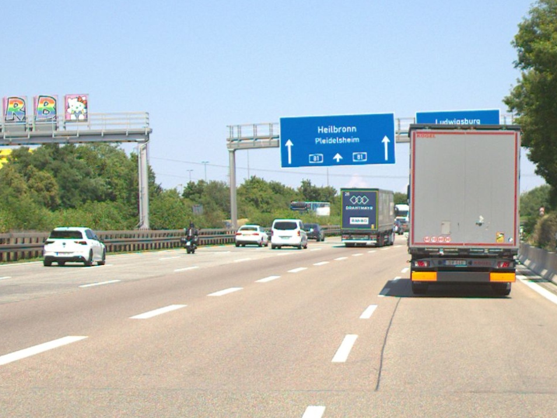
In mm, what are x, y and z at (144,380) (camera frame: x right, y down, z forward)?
(-1383, 1758, 20638)

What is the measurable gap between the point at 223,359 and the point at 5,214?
55.9m

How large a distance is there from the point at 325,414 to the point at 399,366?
6.12 m

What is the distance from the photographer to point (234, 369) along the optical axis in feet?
74.1

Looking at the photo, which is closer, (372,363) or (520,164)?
(372,363)

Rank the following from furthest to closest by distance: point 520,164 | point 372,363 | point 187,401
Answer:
point 520,164 > point 372,363 > point 187,401

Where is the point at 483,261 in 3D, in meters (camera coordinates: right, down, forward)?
(4.61, 1.19, 44.97)

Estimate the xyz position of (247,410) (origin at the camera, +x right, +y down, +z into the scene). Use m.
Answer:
(-0.27, 1.74, 17.36)

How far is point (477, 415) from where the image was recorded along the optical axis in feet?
56.1

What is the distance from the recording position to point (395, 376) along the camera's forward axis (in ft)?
71.3

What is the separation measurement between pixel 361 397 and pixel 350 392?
0.28 m

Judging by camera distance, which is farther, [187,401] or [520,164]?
[520,164]

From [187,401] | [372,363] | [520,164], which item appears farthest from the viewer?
[520,164]

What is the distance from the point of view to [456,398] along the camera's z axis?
1877cm

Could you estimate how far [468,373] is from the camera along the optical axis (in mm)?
22002

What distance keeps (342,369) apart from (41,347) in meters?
5.26

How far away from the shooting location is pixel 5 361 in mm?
23075

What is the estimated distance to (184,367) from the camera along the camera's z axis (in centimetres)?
2270

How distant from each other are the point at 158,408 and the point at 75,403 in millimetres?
916

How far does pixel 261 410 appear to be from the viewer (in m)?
17.4

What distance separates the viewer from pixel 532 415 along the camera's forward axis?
17.1m

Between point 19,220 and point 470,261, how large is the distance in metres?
37.0
